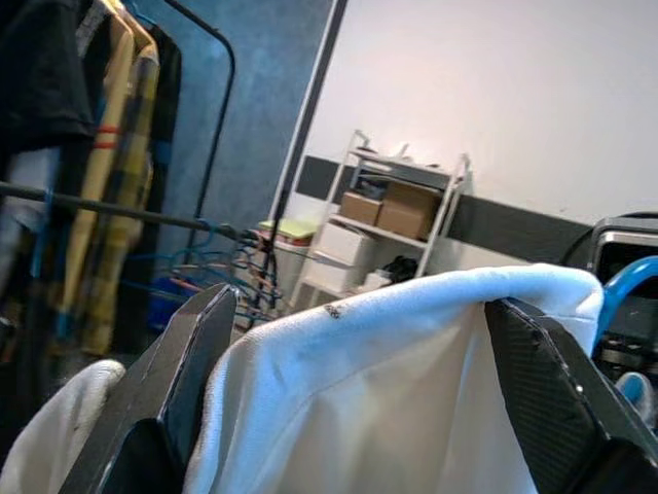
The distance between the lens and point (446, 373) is 107 mm.
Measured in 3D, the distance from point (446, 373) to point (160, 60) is 873 mm.
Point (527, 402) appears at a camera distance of 82 mm.
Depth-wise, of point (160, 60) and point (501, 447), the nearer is point (501, 447).
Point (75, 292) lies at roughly 717 mm from the camera.
